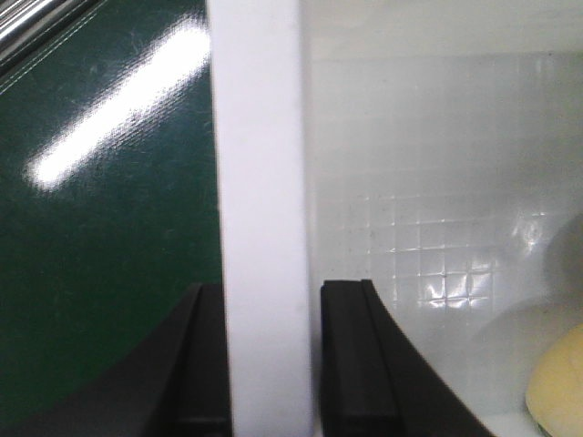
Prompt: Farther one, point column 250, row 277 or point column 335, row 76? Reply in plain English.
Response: Of point column 250, row 277 and point column 335, row 76, the one with the larger depth is point column 335, row 76.

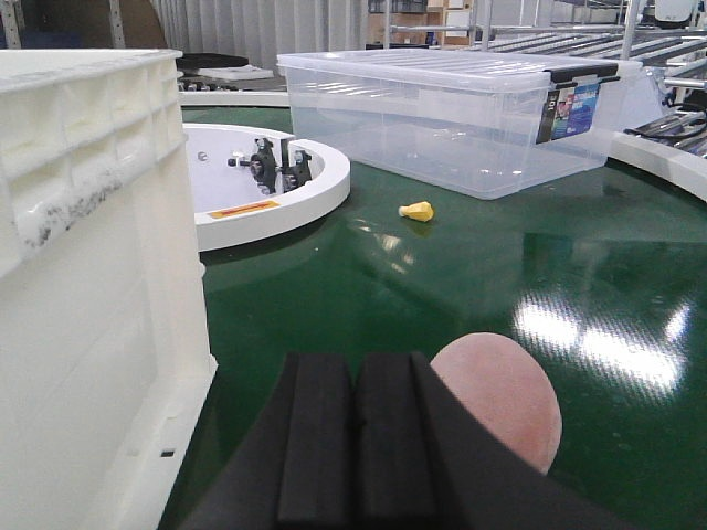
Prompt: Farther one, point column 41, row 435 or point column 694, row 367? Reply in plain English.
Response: Of point column 41, row 435 and point column 694, row 367, the one with the larger depth is point column 694, row 367.

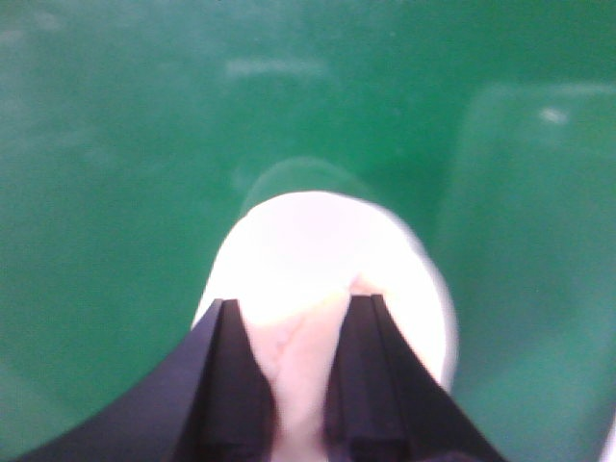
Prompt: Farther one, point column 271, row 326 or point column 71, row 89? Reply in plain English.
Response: Of point column 271, row 326 and point column 71, row 89, the one with the larger depth is point column 71, row 89.

